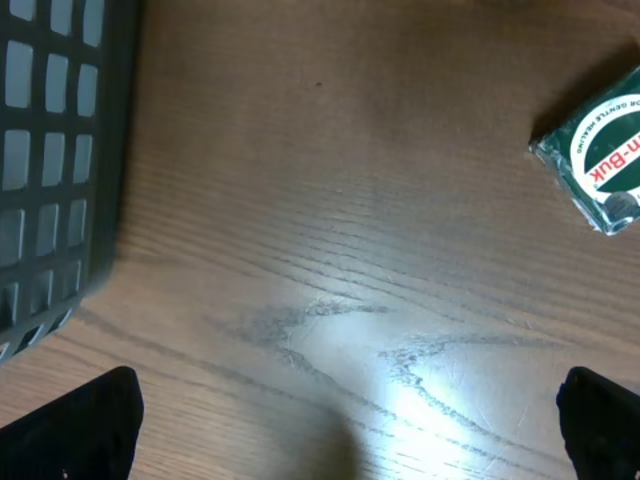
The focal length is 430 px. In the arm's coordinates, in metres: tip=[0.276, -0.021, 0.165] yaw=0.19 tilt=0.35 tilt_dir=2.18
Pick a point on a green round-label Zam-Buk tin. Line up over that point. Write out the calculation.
Green round-label Zam-Buk tin: pixel (631, 148)
Where the gripper would land: (386, 256)
Offset right in the image: about 0.122 m
Offset up in the image: about 0.064 m
Image right, in the arm's axes = (cos(yaw), sin(yaw)) = (cos(0.19), sin(0.19)) = (0.982, 0.189)
Image up, in the arm's axes = (-sin(yaw), cos(yaw)) = (-0.189, 0.982)
Move = offset right * image right + offset up * image up = 0.122 * (0.982, 0.189) + 0.064 * (-0.189, 0.982) = (0.108, 0.086) m
New position = tip + move = (0.276, -0.021) + (0.108, 0.086) = (0.384, 0.065) m
Length of the move = sqrt(0.108^2 + 0.086^2) = 0.138 m
Lined up before the move (within 0.02 m)? 0.138 >= 0.02, so no
